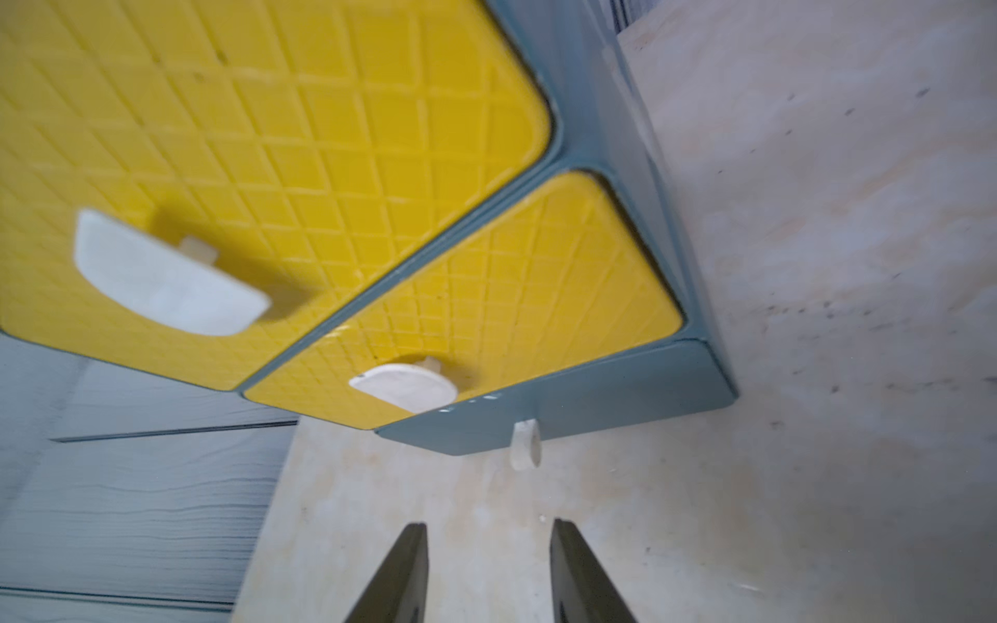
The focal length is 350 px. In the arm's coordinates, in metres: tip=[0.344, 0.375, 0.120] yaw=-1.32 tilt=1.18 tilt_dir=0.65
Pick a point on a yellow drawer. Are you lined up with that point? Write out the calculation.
Yellow drawer: pixel (299, 133)
Spot straight below the gripper: (648, 542)
Offset right in the picture ≈ 0.024 m, ignoring height (the point only appears left of the landing spot because of the viewpoint)
Offset up in the picture ≈ 0.051 m
Picture right, in the arm's axes = (cos(yaw), sin(yaw)) = (cos(-1.32), sin(-1.32)) = (0.248, -0.969)
Picture up, in the arm's axes = (-sin(yaw), cos(yaw)) = (0.969, 0.248)
Move = offset right × picture right + offset up × picture up = 0.024 × (0.248, -0.969) + 0.051 × (0.969, 0.248) = (0.055, -0.011) m
Goal = tip + move = (0.344, 0.375) + (0.055, -0.011) = (0.399, 0.364) m
Distance to move = √(0.055² + (-0.011)²) = 0.056 m
Lined up (within 0.02 m)? 0.056 ≥ 0.02, so no
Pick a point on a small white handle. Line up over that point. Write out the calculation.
Small white handle: pixel (164, 282)
Spot straight below the gripper: (648, 542)
Offset right in the picture ≈ -0.025 m
Offset up in the picture ≈ 0.043 m
Picture right, in the arm's axes = (cos(yaw), sin(yaw)) = (cos(-1.32), sin(-1.32)) = (0.248, -0.969)
Picture up, in the arm's axes = (-sin(yaw), cos(yaw)) = (0.969, 0.248)
Move = offset right × picture right + offset up × picture up = -0.025 × (0.248, -0.969) + 0.043 × (0.969, 0.248) = (0.035, 0.035) m
Goal = tip + move = (0.344, 0.375) + (0.035, 0.035) = (0.379, 0.410) m
Distance to move = √(0.035² + 0.035²) = 0.049 m
Already lined up (within 0.02 m)? 0.049 ≥ 0.02, so no
